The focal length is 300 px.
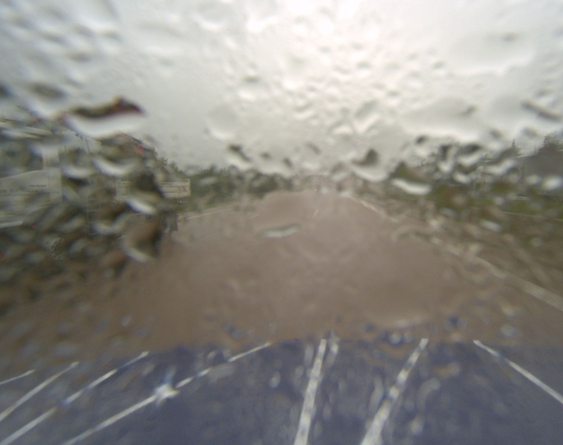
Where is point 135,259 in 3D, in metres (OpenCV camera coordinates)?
(-3.64, 0.88, 8.41)

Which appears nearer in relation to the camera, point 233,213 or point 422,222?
point 422,222

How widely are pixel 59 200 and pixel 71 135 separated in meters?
2.35

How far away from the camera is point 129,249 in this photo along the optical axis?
32.9 feet

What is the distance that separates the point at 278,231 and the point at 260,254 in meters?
3.84

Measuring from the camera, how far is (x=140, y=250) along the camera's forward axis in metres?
9.59

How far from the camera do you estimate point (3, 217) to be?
5783 millimetres

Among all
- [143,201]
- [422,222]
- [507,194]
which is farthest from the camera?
[507,194]

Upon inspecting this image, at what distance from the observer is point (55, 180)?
6.61 metres

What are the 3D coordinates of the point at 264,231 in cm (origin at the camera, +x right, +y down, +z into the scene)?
(-53, 33, 1167)

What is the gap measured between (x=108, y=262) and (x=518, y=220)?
9.71 meters

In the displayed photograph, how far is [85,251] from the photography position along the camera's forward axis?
297 inches

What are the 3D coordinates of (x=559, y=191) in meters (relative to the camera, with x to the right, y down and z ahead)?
(19.03, -1.99, 17.71)

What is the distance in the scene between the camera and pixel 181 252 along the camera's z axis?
9.02 metres

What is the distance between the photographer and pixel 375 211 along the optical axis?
18.0 metres

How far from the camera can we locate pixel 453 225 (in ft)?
28.7

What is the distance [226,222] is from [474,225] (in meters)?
11.5

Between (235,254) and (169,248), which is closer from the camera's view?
(235,254)

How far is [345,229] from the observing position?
11.1 meters

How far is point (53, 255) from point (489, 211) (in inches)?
390

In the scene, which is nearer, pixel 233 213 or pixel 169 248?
pixel 169 248

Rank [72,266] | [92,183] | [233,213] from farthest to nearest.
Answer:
[233,213] → [92,183] → [72,266]

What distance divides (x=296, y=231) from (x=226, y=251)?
3554 millimetres
